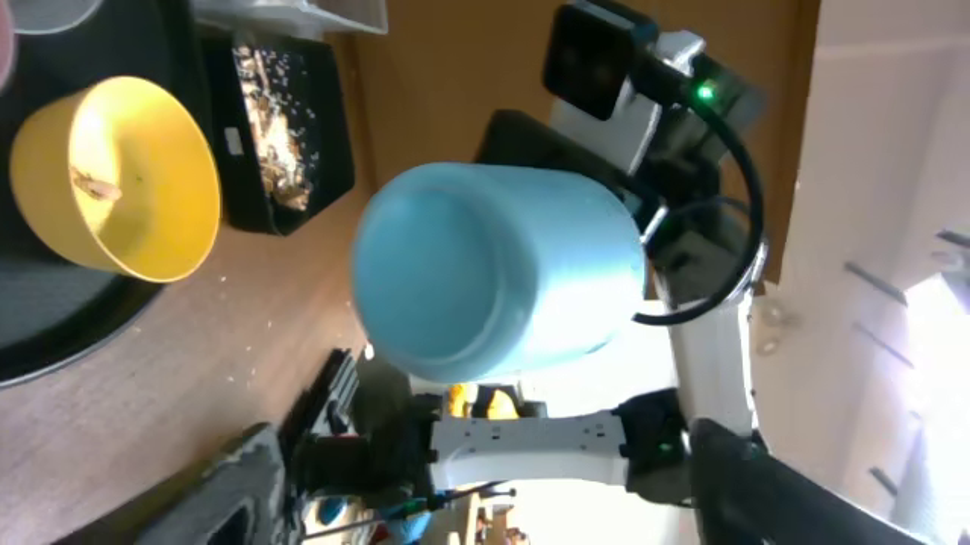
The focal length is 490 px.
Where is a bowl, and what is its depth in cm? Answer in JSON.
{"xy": [112, 165], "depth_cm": 31.6}
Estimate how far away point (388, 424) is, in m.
0.53
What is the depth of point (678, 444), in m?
0.47
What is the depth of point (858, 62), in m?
2.15
